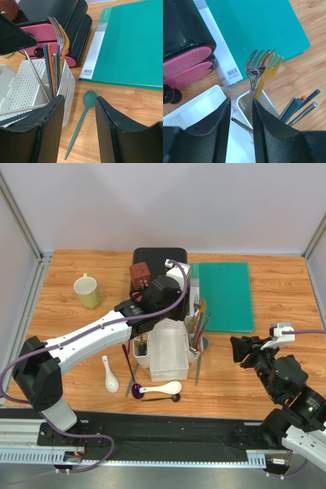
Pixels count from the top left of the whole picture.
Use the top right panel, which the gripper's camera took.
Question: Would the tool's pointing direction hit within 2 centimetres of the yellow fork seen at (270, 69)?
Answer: No

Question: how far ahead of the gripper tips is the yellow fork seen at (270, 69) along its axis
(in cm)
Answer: 5.1 centimetres

